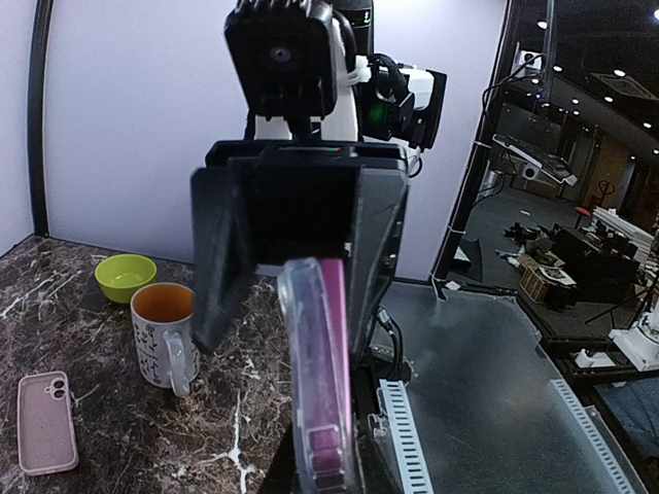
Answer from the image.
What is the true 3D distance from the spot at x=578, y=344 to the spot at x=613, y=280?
Roughly 325.4 cm
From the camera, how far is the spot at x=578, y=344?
Roughly 65.9 cm
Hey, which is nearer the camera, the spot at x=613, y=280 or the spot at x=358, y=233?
The spot at x=358, y=233
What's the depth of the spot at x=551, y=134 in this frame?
Roughly 428.6 cm
